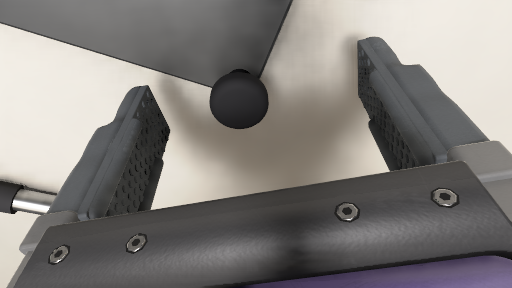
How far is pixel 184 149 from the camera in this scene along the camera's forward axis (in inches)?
8.52

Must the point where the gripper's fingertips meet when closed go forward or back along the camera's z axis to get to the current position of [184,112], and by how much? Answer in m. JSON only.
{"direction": "forward", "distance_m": 0.046}

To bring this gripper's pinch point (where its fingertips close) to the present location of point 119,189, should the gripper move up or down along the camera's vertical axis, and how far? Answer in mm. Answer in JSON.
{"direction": "down", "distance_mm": 42}

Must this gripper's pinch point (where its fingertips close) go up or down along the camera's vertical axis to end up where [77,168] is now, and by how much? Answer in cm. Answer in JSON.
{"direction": "down", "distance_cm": 3.4}

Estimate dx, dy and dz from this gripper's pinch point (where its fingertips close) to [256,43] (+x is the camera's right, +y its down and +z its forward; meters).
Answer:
(0.001, -0.023, 0.004)

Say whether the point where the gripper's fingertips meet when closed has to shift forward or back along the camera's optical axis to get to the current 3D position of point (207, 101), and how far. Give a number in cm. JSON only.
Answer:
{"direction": "forward", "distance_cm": 4.1}

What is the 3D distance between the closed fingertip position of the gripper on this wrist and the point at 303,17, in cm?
4.6

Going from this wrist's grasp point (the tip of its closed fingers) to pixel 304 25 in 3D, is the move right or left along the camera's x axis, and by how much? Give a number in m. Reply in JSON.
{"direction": "right", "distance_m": 0.025}

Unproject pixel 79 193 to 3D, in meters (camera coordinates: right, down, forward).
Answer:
(-0.054, 0.015, 0.097)

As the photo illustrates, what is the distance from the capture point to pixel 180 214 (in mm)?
70

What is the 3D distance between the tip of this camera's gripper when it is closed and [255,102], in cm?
0.9

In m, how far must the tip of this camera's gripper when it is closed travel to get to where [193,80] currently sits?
0.037

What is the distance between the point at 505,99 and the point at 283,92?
13.7 centimetres

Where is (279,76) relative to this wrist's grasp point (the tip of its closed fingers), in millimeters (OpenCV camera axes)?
(14, -13, 31)

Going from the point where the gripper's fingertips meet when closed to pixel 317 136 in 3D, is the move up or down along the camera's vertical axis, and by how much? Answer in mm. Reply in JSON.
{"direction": "down", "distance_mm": 21}

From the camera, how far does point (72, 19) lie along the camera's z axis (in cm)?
14.6

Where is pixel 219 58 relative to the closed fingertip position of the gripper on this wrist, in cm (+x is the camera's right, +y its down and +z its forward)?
(-1.8, -1.7, 0.8)

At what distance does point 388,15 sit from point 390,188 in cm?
13.0

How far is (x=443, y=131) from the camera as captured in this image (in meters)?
0.084

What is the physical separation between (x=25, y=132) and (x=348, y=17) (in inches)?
8.14
